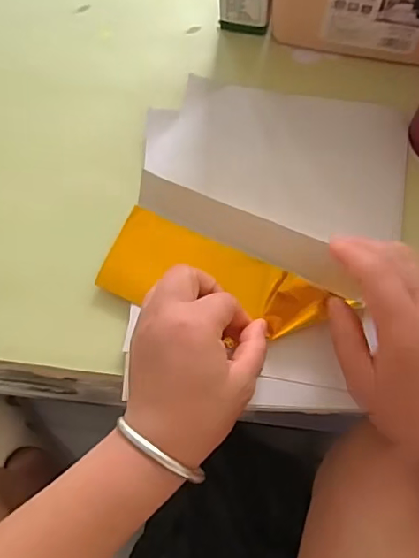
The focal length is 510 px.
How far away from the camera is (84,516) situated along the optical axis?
268 mm

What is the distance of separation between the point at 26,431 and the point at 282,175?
23.81 inches

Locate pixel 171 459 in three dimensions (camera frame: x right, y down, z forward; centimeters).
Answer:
(-2.2, 10.6, 29.2)

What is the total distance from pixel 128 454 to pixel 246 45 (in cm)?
37.5

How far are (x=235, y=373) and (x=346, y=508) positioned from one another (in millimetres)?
155

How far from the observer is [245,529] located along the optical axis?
2.127ft

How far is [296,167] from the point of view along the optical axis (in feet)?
1.393

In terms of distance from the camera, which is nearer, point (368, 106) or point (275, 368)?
point (275, 368)

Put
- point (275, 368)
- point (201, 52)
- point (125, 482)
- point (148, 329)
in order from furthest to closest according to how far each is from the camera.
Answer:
point (201, 52) > point (275, 368) > point (148, 329) > point (125, 482)

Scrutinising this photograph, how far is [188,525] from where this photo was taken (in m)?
0.608

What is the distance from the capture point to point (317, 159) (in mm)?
428

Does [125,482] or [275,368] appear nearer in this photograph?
[125,482]

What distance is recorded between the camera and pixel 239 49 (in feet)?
1.574

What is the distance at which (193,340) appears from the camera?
0.971 ft

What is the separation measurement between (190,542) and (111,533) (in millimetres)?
370

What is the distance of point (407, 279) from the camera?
29.2cm

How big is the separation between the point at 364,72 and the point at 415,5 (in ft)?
0.205

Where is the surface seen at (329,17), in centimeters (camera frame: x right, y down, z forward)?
(9.9, -21.3, 43.8)

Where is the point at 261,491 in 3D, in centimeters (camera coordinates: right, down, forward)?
(7.1, 29.0, 67.5)

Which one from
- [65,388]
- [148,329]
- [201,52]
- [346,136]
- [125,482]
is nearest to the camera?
[125,482]

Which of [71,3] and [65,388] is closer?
[71,3]

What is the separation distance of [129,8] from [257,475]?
1.843 ft

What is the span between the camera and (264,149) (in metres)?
0.432
